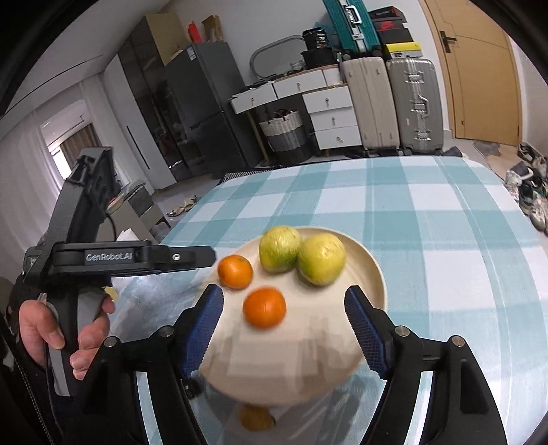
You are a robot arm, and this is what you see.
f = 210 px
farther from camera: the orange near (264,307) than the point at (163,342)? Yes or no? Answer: yes
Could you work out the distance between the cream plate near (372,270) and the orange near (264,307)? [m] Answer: approx 0.106 meters
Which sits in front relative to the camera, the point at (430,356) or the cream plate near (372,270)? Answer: The point at (430,356), I think.
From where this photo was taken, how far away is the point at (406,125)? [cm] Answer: The point at (406,125) sits about 125.4 centimeters away.
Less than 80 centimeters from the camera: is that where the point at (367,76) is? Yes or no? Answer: no
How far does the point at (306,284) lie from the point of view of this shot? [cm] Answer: That's 22.7 centimeters.
